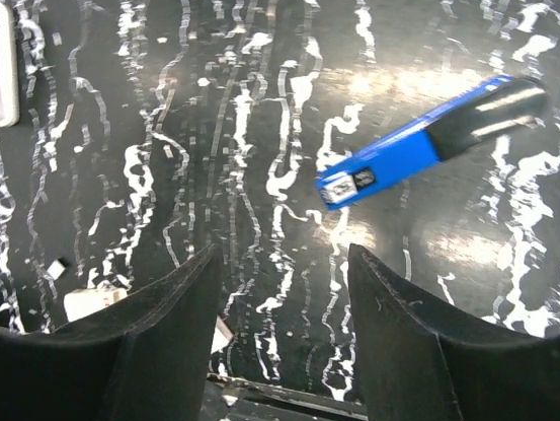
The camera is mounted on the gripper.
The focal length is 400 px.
From where the picture was taken, the spot at pixel (460, 299) is about 29.5 centimeters away.
From where the picture was taken, the spot at pixel (344, 249) is about 31.1 centimeters away.
Along the camera's viewing axis, the spot at pixel (282, 223) is 32.1 centimeters out.
Between the spot at pixel (81, 120) and the spot at pixel (361, 164), the greater distance from the camera belongs to the spot at pixel (81, 120).
The camera is separated from the spot at pixel (431, 144) by 23.3 centimeters.
